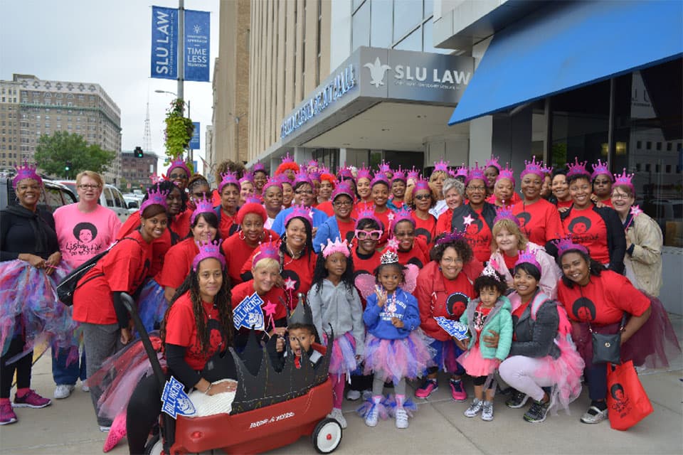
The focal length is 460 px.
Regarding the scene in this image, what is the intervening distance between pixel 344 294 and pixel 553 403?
1834 millimetres

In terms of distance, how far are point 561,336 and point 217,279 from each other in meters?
2.68

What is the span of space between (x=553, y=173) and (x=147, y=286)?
4942 millimetres

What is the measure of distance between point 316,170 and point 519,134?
152 inches

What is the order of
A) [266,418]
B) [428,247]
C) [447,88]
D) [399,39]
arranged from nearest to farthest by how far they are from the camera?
[266,418] → [428,247] → [447,88] → [399,39]

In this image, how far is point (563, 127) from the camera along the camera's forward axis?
28.5 feet

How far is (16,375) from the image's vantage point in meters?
3.71

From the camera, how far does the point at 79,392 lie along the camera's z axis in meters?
4.08

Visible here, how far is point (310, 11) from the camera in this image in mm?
23219

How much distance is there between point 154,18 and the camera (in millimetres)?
12500

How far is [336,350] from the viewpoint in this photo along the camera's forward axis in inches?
139

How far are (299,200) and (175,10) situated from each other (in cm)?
969

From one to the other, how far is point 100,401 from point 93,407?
0.77m

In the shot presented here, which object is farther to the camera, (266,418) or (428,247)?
(428,247)

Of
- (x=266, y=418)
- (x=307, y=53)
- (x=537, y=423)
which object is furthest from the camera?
(x=307, y=53)

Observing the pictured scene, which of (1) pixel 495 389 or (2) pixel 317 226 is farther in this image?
(2) pixel 317 226

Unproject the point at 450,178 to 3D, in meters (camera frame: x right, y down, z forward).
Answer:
(1.30, -0.59, 5.43)

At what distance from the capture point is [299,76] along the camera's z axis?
86.5ft

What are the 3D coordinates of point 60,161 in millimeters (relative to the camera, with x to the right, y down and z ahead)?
(-39175, -9261, 63594)

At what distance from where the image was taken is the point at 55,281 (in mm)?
3760

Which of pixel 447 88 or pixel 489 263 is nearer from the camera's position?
pixel 489 263

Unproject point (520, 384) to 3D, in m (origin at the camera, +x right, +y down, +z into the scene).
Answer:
(1.39, 1.22, 3.55)

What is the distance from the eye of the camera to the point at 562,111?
8734 millimetres
